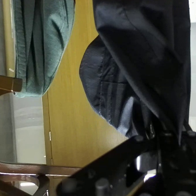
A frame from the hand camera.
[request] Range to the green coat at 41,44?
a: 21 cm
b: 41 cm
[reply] b
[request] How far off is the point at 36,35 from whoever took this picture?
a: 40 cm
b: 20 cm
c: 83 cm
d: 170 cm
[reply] a
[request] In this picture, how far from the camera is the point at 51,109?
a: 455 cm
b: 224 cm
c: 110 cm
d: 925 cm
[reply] b
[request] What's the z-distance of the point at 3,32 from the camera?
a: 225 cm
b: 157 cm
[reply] a
